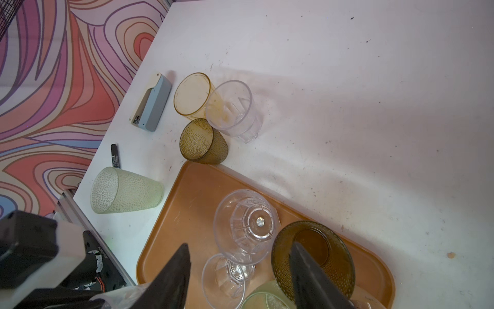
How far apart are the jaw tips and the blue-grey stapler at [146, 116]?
0.445 m

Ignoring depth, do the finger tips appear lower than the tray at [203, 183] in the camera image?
yes

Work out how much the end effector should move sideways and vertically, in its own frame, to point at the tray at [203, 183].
left by 0.066 m, down by 0.126 m

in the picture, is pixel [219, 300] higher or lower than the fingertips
lower

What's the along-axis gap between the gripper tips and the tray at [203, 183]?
0.234 m

